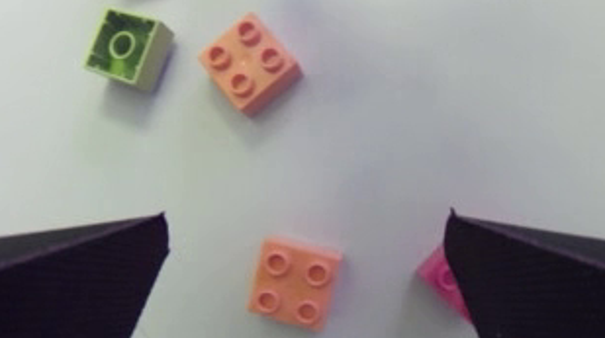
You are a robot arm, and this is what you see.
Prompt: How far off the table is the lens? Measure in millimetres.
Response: 189 mm

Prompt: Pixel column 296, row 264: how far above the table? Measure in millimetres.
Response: 18 mm

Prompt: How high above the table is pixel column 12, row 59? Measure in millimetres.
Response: 0 mm

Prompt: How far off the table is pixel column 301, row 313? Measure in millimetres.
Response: 18 mm

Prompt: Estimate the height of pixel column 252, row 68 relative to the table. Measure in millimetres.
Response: 19 mm

